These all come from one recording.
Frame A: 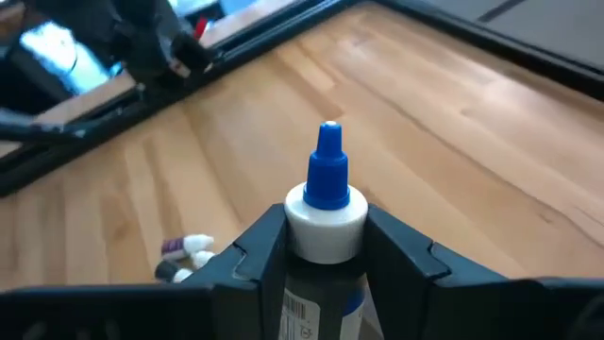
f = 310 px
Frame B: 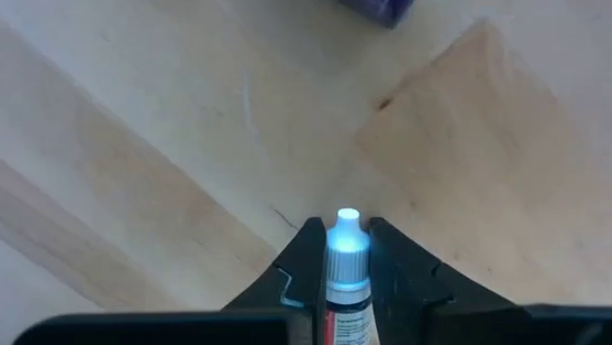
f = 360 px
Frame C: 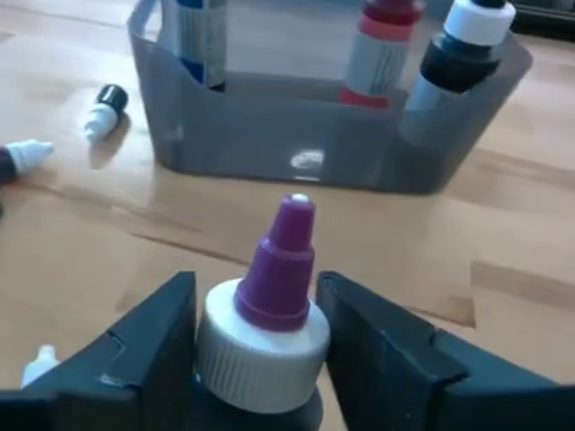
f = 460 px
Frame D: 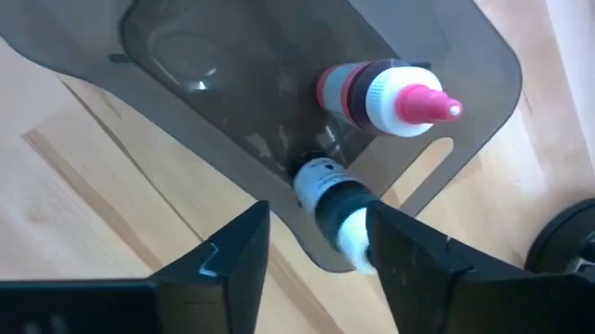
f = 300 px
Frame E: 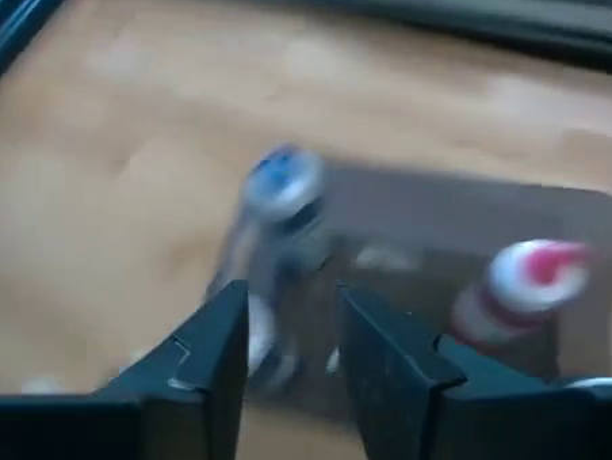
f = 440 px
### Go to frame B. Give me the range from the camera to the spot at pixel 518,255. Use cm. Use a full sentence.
The camera sees the spot at pixel 518,255 at a depth of 10.5 cm.

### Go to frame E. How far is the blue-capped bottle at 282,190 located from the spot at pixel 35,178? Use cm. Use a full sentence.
The blue-capped bottle at 282,190 and the spot at pixel 35,178 sit about 27.8 cm from each other.

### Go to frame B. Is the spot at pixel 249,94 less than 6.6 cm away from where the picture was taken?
no

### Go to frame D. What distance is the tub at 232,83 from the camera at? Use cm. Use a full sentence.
The camera is separated from the tub at 232,83 by 20.2 cm.

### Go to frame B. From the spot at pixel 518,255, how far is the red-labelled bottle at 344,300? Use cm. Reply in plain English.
Straight-line distance, the spot at pixel 518,255 to the red-labelled bottle at 344,300: 5.6 cm.

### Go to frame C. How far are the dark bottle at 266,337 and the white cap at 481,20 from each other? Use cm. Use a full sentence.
Measured in 3D, the distance from the dark bottle at 266,337 to the white cap at 481,20 is 19.9 cm.

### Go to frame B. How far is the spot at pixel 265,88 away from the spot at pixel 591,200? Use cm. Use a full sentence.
The segment joining the spot at pixel 265,88 and the spot at pixel 591,200 has a length of 9.6 cm.

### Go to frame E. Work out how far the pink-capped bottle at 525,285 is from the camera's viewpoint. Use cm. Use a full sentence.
In camera coordinates, the pink-capped bottle at 525,285 has a depth of 19.3 cm.

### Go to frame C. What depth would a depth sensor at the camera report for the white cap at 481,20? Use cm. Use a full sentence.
Looking through the camera, the white cap at 481,20 is about 22.3 cm away.

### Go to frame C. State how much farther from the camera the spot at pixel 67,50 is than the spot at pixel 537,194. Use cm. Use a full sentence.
How much farther the spot at pixel 67,50 is than the spot at pixel 537,194 from the camera: 6.1 cm.

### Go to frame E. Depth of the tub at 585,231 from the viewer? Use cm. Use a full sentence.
Looking through the camera, the tub at 585,231 is about 24.2 cm away.

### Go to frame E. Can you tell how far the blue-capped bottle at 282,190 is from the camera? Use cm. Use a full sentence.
From where the picture was taken, the blue-capped bottle at 282,190 is about 22.6 cm away.

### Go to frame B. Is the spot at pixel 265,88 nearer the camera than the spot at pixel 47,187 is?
yes

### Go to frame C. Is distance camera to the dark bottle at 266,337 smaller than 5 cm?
no

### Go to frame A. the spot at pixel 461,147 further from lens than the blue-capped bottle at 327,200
yes

